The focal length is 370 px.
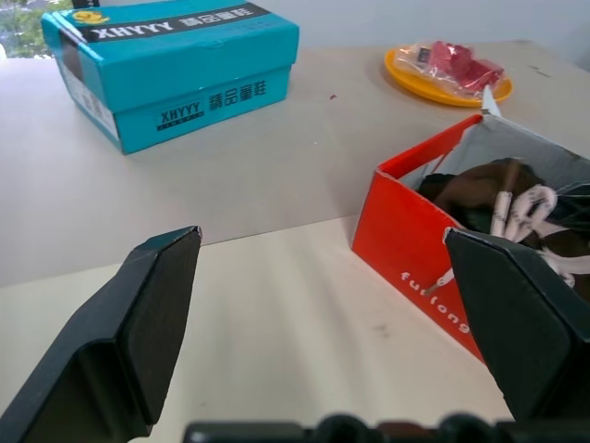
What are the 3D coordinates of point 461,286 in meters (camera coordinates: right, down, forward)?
(0.044, 0.017, 0.096)

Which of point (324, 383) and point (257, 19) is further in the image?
point (257, 19)

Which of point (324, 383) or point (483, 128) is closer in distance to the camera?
point (324, 383)

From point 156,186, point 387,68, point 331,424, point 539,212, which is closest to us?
point 331,424

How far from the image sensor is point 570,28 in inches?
31.25

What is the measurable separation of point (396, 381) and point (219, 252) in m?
0.151

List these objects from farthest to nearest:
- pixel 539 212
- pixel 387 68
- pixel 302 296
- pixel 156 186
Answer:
pixel 387 68 → pixel 156 186 → pixel 302 296 → pixel 539 212

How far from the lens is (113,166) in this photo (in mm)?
342

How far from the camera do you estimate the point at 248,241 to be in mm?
289

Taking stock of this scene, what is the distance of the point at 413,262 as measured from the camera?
24.4 cm

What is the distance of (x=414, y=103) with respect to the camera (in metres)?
0.493

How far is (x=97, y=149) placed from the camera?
357 mm

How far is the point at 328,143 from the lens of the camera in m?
0.402

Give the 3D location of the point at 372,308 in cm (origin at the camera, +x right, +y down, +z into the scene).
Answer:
(5.4, 6.1, 25.5)

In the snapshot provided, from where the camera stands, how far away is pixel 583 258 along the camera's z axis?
0.200 m

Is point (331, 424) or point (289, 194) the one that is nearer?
point (331, 424)

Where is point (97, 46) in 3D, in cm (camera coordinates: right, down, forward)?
(-17.2, -15.2, 31.5)

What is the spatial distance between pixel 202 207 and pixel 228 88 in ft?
0.499

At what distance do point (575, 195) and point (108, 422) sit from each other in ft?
0.926

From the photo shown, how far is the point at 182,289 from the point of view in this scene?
0.289 feet

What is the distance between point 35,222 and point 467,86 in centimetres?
52.0

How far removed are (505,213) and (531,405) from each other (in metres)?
0.163

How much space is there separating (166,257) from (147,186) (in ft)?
0.891
